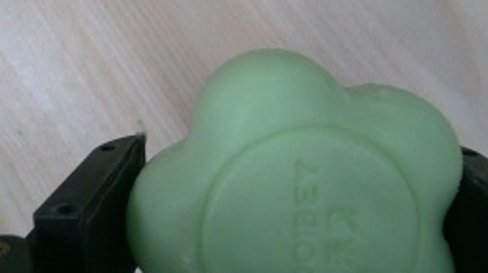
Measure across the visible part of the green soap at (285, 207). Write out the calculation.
Actual size: about 5.8 cm
Edge pixels: (130, 207), (448, 207)
Apparent size = 448 - 130 = 318 px
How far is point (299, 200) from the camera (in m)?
0.068
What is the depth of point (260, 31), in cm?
15.1
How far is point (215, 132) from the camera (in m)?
0.072
